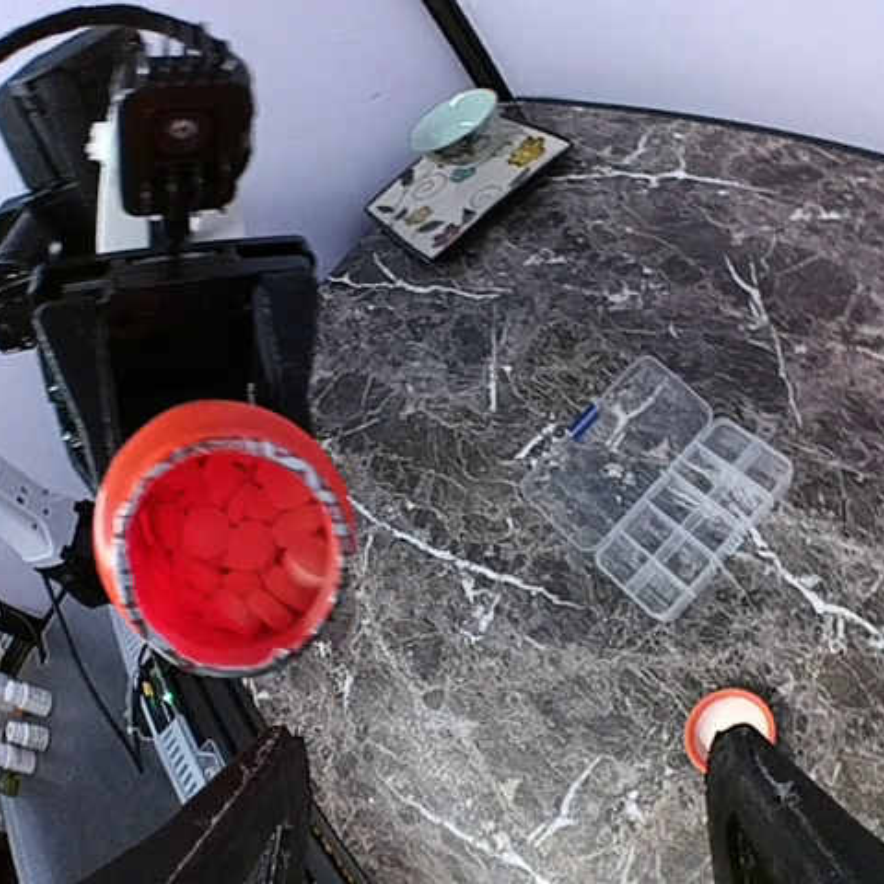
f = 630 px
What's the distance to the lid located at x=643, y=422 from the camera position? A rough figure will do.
442 millimeters
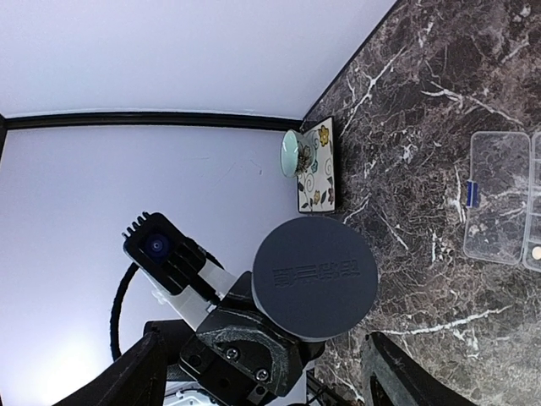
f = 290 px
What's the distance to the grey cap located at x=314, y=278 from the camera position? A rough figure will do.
108 millimeters
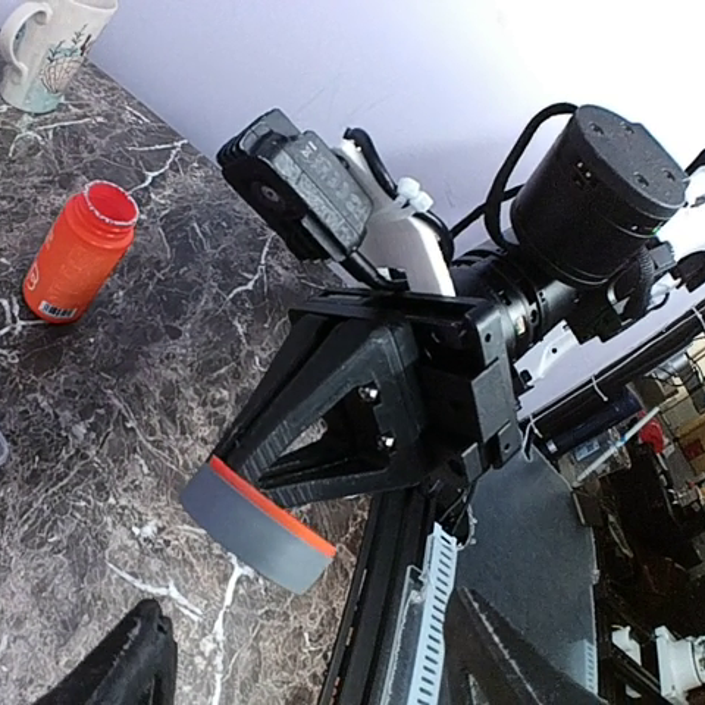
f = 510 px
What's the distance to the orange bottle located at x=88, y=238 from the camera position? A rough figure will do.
291 millimeters
